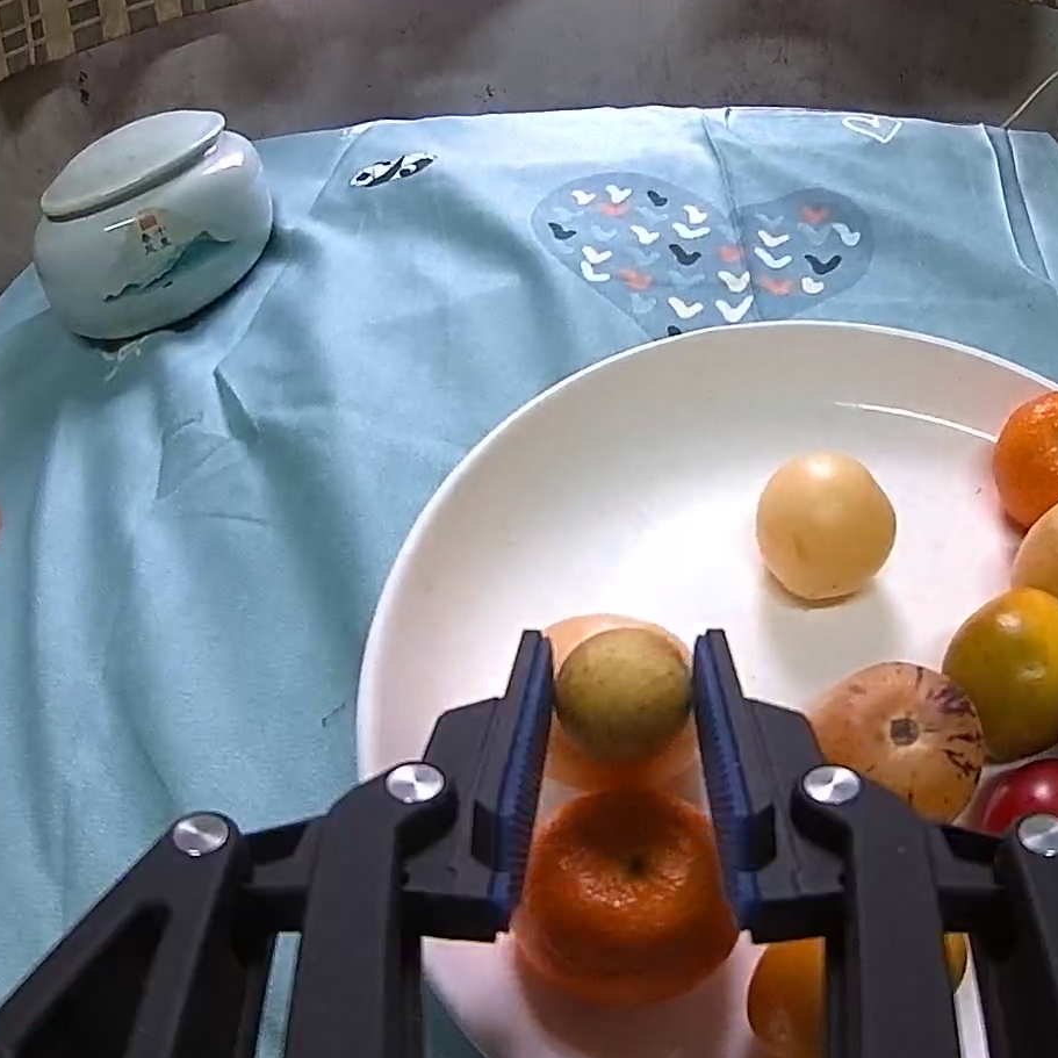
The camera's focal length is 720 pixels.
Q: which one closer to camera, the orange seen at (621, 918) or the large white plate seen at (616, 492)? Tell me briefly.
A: Looks like the orange.
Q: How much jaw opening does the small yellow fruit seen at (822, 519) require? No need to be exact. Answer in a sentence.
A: I'd put it at 4 cm.
